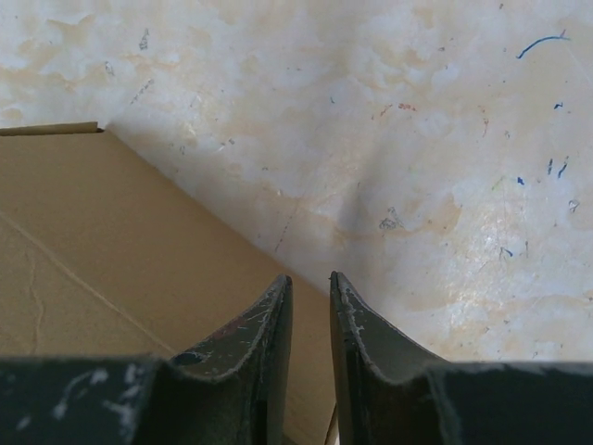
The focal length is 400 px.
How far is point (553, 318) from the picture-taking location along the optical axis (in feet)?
0.61

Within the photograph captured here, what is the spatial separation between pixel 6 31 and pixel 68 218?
15.0 cm

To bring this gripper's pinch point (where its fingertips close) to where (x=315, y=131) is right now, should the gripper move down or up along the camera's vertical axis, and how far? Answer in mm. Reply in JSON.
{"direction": "up", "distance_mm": 66}

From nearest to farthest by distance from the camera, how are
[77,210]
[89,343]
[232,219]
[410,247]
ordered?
[89,343] < [77,210] < [410,247] < [232,219]

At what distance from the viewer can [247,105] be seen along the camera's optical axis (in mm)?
202

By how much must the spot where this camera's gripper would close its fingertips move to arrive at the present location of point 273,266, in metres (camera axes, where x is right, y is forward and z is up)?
(-0.017, 0.059, -0.001)

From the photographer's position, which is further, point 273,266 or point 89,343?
point 273,266

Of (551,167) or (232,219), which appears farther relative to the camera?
(232,219)

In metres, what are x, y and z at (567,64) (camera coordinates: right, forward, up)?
(0.116, 0.163, 0.068)

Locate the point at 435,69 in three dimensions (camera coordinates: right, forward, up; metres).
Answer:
(0.063, 0.177, 0.069)

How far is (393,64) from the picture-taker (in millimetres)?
181

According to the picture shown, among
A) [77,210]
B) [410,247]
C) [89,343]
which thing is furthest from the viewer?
[410,247]

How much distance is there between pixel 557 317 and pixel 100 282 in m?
0.20

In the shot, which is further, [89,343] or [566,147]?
[566,147]

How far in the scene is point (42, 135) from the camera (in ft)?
0.59

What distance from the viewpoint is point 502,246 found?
7.26 inches

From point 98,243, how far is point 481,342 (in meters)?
0.18

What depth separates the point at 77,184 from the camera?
166 millimetres

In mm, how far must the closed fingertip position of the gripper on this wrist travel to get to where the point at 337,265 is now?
60

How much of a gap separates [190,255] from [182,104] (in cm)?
8.5

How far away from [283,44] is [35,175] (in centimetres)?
12.0

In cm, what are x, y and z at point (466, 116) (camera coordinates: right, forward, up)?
(7.7, 17.7, 4.8)

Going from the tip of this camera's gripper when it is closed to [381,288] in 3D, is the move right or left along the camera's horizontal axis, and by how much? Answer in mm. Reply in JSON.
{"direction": "right", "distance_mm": 38}

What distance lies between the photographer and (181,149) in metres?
0.22

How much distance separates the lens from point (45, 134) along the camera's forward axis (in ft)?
0.64

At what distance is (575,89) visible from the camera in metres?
0.16

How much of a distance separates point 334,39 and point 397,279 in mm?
120
